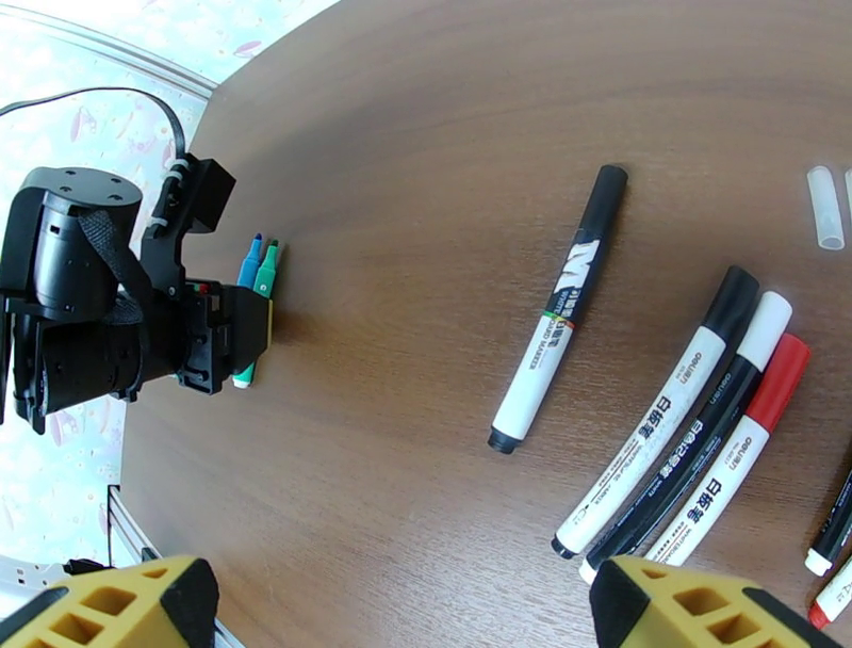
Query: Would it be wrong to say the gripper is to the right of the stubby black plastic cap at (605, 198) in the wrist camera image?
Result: yes
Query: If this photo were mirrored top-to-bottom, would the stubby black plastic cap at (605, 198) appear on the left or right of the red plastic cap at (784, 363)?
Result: left
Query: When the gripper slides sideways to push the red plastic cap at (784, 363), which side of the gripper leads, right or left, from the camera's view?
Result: right
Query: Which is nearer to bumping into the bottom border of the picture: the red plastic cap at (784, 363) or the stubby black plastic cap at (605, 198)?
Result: the red plastic cap
